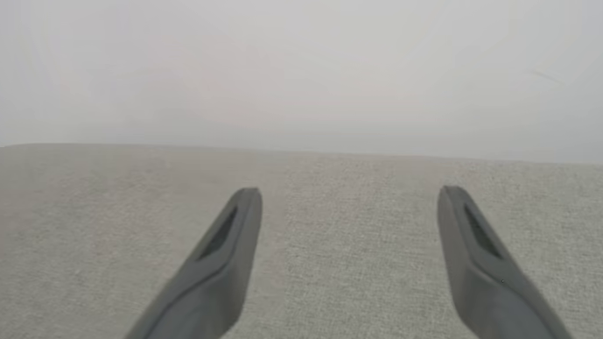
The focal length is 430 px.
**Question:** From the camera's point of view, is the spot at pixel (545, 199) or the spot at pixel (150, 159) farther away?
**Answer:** the spot at pixel (150, 159)

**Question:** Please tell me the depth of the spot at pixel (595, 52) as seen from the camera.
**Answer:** 0.43 m

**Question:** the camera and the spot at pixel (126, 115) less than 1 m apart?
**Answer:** yes

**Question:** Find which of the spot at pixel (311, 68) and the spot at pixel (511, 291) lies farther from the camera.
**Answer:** the spot at pixel (311, 68)

